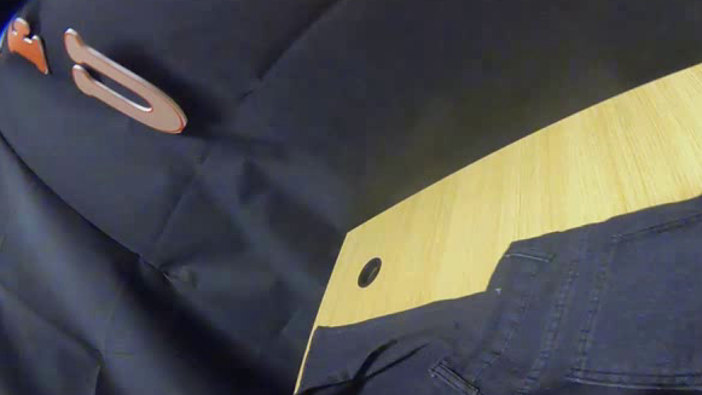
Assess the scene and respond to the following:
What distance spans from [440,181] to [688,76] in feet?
1.33

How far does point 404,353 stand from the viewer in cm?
36.5

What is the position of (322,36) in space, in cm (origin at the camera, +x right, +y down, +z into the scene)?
(-4.9, -20.1, 40.5)

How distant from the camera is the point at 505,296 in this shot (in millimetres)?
285

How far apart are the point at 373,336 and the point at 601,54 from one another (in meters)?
0.47

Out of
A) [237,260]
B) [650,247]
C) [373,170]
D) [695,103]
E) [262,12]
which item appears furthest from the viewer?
[237,260]

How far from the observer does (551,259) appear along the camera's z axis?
10.49 inches

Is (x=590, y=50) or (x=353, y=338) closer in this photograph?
(x=590, y=50)

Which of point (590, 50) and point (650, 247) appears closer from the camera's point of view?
point (650, 247)

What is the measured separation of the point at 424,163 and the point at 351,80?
0.18m

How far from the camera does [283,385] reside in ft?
2.91

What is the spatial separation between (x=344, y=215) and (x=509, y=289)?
0.44 meters

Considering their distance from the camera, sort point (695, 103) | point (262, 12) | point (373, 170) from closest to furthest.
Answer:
1. point (695, 103)
2. point (262, 12)
3. point (373, 170)

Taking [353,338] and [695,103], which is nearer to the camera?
[695,103]

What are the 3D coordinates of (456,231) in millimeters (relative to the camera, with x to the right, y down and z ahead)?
(134, 49, 480)

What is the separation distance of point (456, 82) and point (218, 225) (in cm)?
56.0

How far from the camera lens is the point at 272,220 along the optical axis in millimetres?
746

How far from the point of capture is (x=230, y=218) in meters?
0.75

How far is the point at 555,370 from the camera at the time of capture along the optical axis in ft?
0.62

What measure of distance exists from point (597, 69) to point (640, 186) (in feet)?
0.58

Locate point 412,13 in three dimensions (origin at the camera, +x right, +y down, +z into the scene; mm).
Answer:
(43, -216, 361)

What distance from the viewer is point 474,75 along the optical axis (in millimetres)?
407

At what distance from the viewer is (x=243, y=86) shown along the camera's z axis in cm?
48.6
